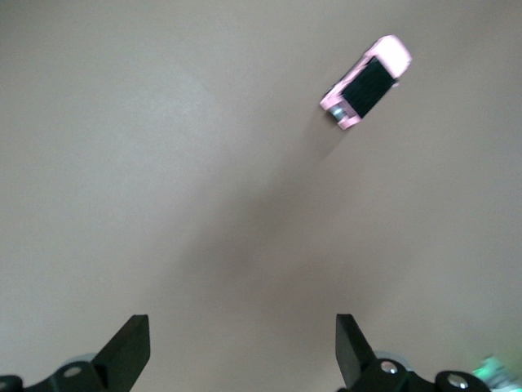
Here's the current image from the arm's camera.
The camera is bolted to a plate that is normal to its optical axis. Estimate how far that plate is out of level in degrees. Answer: 11°
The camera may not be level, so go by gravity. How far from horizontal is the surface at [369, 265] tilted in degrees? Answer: 0°
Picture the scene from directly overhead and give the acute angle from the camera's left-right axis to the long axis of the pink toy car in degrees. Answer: 46°
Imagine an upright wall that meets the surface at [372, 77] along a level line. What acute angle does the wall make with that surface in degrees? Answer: 83°
